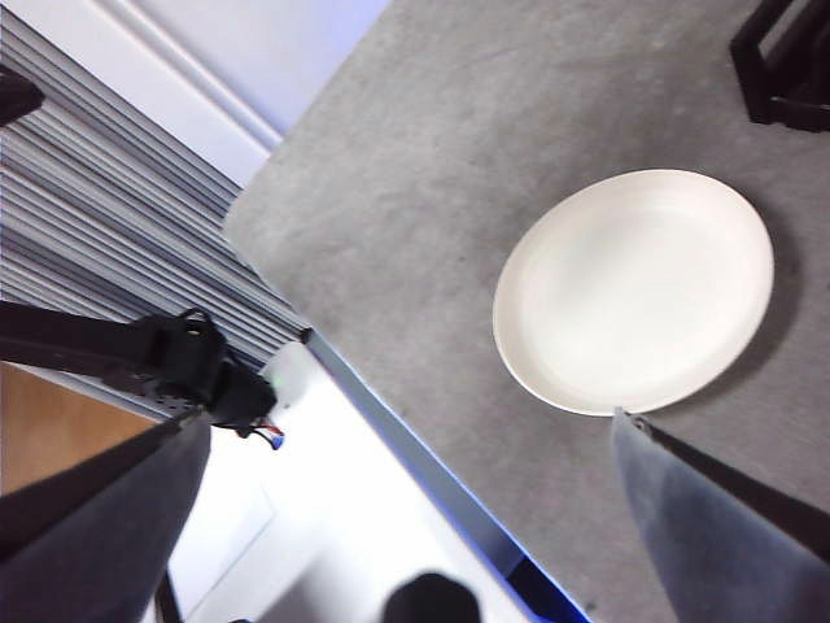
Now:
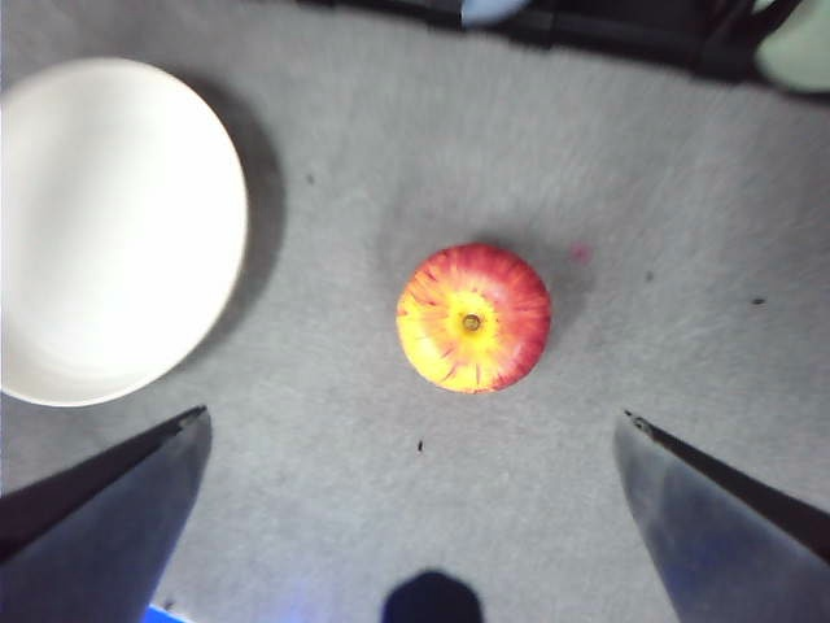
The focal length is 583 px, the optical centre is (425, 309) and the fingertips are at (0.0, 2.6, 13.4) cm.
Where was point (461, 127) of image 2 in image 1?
out of view
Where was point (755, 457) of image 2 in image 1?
out of view
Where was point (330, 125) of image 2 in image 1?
out of view
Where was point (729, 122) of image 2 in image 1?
out of view
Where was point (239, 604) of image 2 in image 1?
out of view
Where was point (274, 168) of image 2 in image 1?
[795, 271]
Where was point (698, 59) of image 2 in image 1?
out of view
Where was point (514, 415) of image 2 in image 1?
out of view
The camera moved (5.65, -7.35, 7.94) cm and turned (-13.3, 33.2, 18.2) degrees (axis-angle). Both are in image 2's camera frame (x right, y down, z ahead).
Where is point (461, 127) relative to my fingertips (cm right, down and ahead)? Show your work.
In image 1: out of view, so can't triangulate
Depth by eye ≈ 32.8 cm
Right of the camera = (x − centre x) × depth ÷ focal length = (461 − 425) × 32.8 ÷ 583 = 2.0 cm
Down from the camera = (y − centre y) × depth ÷ focal length = (127 − 309) × 32.8 ÷ 583 = -10.2 cm
From the fingertips = (right, down, depth) − fingertips = (2.0, -10.2, 32.8) − (0.0, 2.6, 13.4) = (2.0, -12.8, 19.4) cm
Between the fingers? no
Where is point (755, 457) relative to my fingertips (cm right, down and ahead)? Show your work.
In image 1: out of view, so can't triangulate
Depth by eye ≈ 28.3 cm
Right of the camera = (x − centre x) × depth ÷ focal length = (755 − 425) × 28.3 ÷ 583 = 16.0 cm
Down from the camera = (y − centre y) × depth ÷ focal length = (457 − 309) × 28.3 ÷ 583 = 7.2 cm
From the fingertips = (right, down, depth) − fingertips = (16.0, 7.2, 28.3) − (0.0, 2.6, 13.4) = (16.0, 4.6, 14.9) cm
Between the fingers? no
